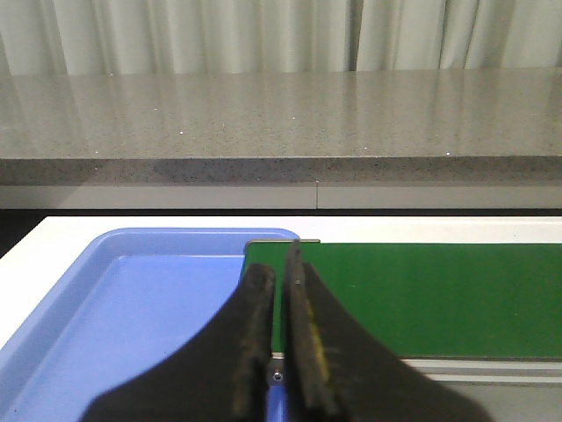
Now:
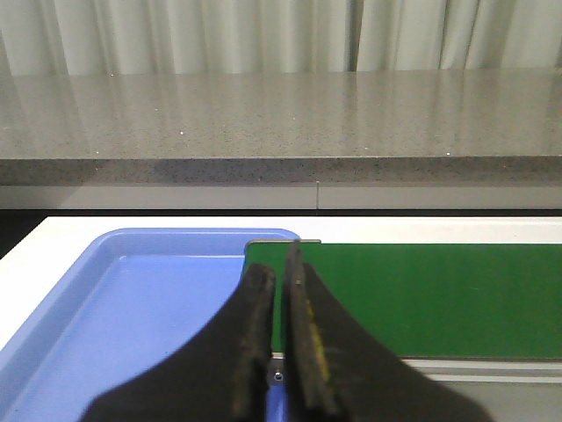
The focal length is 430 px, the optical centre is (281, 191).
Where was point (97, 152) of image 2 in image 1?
[96, 152]
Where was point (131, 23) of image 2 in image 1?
[130, 23]
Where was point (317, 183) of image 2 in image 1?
[316, 183]
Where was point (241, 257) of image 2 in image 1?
[241, 256]
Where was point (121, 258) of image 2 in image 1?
[120, 258]
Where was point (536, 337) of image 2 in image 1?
[536, 336]
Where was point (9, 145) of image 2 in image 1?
[8, 145]
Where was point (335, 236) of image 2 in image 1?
[334, 236]
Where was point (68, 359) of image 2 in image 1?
[67, 359]
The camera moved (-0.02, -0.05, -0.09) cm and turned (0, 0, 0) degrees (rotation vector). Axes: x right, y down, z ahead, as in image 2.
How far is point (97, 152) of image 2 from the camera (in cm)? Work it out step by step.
Same point in image 1: (96, 152)
Lens distortion: small
Corrected for the turn = (96, 152) rotated by (0, 0, 0) degrees = (96, 152)
Shift in x = 96 - 97 = -1 px, too small to triangulate
Depth ~ 63.1 cm
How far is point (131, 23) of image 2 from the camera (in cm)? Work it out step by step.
Same point in image 1: (130, 23)
Lens distortion: small
Corrected for the turn = (130, 23) rotated by (0, 0, 0) degrees = (130, 23)
Shift in x = 130 - 131 = -1 px, too small to triangulate
Depth ~ 110.2 cm
